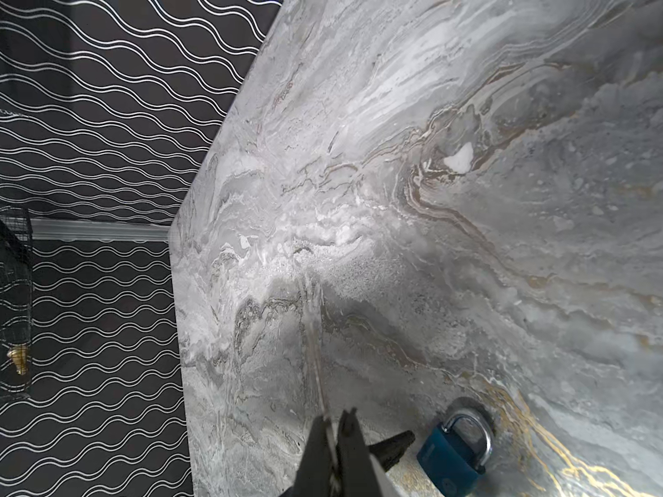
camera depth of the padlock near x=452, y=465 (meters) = 0.206
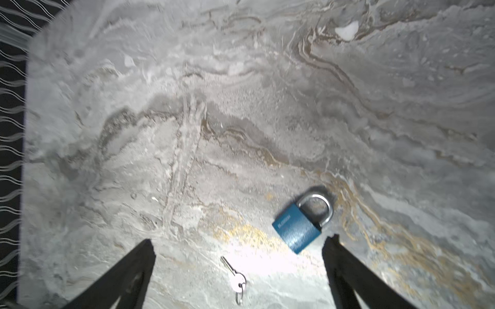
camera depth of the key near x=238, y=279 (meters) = 0.215
